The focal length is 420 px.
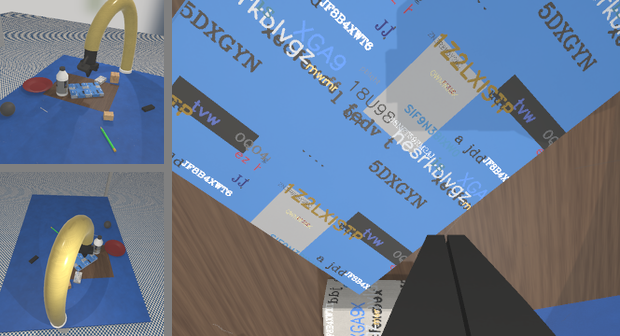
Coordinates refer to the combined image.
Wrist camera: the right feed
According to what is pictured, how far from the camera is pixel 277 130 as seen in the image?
0.518 ft

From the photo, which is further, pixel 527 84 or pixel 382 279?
pixel 382 279

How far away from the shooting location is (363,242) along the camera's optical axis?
0.18 metres

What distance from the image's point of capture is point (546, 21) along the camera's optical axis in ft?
0.46

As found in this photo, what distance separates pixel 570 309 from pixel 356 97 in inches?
6.77

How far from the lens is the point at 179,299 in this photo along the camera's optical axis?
222 mm

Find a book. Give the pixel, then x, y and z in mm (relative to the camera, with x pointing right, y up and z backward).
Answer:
(378, 107), at (-6, 22, -154)

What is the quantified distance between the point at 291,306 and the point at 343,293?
37 millimetres

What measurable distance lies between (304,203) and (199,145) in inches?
1.77

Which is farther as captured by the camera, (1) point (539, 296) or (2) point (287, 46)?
(1) point (539, 296)

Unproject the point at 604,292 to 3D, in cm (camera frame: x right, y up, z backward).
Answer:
(11.3, -6.8, -22.5)

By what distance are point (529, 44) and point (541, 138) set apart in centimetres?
3.7

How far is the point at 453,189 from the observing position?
0.563 ft

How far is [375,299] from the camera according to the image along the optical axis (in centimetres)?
20.5

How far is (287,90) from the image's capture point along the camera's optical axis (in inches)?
5.91

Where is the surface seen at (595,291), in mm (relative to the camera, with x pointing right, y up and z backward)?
(108, -67, -225)

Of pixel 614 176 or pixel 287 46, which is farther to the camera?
pixel 614 176

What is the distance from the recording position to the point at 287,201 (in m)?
0.17
